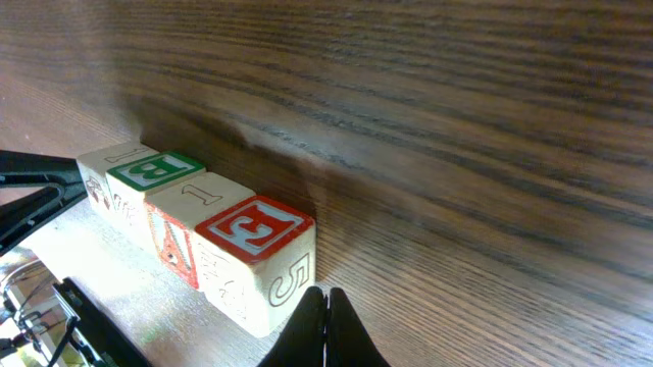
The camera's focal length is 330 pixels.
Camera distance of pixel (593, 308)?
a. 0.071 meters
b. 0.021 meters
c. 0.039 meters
a
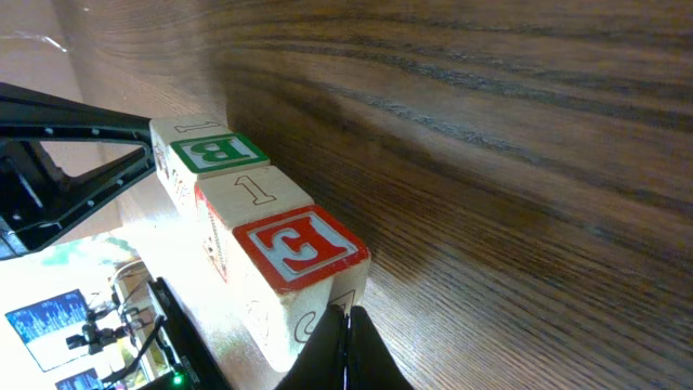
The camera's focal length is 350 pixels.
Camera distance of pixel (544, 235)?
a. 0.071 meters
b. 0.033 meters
a
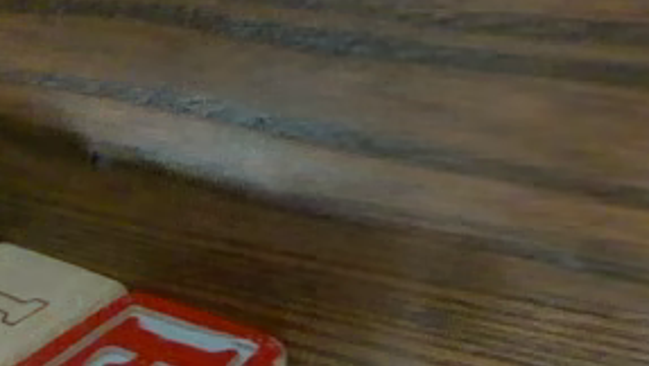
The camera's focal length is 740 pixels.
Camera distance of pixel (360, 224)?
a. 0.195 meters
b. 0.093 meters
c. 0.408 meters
b
